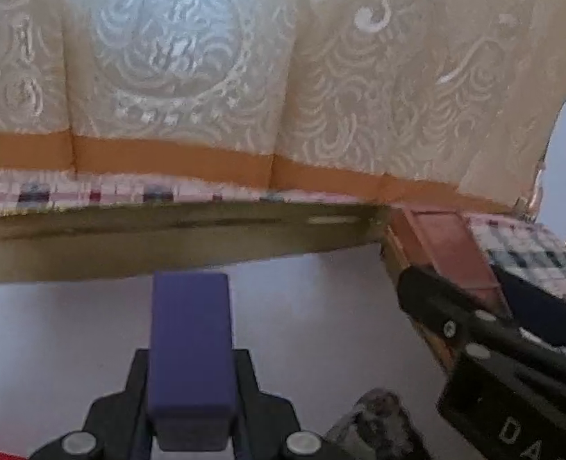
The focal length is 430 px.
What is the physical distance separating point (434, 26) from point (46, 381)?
1.083 feet

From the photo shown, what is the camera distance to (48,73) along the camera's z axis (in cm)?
22.8

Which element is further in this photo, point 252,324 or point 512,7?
point 512,7

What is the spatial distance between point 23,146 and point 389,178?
0.966 feet

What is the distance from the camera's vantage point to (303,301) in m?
0.225

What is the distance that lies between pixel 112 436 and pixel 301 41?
0.882ft

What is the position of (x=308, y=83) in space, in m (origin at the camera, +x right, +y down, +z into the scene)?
(0.021, -0.105, 0.295)

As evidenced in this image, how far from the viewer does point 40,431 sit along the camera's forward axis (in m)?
0.125

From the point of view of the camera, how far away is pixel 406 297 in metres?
0.155

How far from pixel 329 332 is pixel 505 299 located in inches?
3.61

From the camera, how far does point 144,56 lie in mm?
243

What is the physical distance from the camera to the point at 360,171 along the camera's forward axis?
353mm

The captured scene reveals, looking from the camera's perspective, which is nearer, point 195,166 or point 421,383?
point 421,383

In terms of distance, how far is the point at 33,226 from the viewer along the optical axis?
0.546 ft

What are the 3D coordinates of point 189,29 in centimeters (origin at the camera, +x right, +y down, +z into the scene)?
(-5.2, -12.5, 23.8)

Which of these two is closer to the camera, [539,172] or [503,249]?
[503,249]

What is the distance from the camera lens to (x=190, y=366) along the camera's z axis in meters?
0.090

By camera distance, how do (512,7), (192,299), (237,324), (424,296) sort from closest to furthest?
(192,299)
(424,296)
(237,324)
(512,7)

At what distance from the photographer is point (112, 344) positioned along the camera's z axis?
6.66 inches

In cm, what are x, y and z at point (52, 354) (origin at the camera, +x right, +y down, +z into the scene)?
(-9.5, 5.2, 15.3)

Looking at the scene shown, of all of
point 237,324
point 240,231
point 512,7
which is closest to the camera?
point 237,324

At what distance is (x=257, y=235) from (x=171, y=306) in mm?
134

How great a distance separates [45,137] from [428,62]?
288mm
